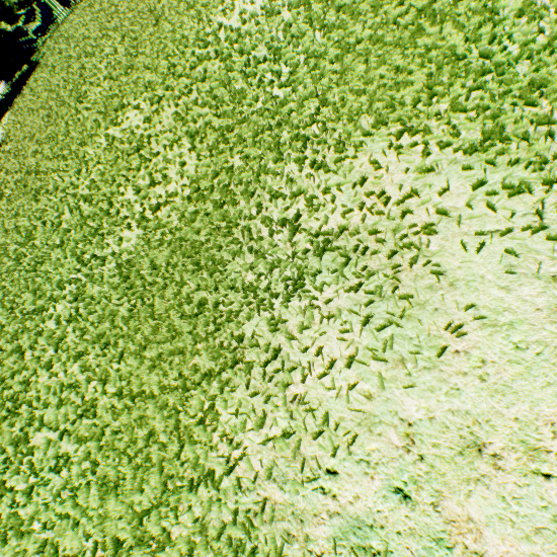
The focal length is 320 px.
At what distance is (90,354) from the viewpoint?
13.6 feet

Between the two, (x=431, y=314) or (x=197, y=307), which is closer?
(x=431, y=314)

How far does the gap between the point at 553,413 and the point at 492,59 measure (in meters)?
2.87

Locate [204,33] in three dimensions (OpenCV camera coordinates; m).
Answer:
(-1.49, -4.90, 6.46)

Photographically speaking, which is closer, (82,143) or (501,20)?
(501,20)

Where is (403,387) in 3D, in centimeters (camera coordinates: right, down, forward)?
(82, 71, 212)

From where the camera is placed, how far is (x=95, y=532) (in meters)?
2.99

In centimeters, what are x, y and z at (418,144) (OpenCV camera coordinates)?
(124, -119, 283)

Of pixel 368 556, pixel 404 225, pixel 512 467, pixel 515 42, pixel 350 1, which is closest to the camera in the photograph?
pixel 512 467

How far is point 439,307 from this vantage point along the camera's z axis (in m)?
2.23

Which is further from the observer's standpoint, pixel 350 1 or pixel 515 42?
pixel 350 1

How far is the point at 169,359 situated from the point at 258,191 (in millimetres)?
2025

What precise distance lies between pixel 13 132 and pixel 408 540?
17.6m

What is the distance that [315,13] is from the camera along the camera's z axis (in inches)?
178

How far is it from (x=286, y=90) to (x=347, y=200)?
2.13 meters

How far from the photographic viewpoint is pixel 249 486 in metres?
2.43

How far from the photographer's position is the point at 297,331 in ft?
8.97

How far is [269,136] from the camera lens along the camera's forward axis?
397cm

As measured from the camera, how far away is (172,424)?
2.95m

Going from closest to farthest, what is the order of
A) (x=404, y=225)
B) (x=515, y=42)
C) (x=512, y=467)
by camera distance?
1. (x=512, y=467)
2. (x=404, y=225)
3. (x=515, y=42)

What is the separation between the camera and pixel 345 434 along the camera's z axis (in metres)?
2.21

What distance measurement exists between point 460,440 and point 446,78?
3055 mm

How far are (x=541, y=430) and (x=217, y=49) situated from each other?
6959mm
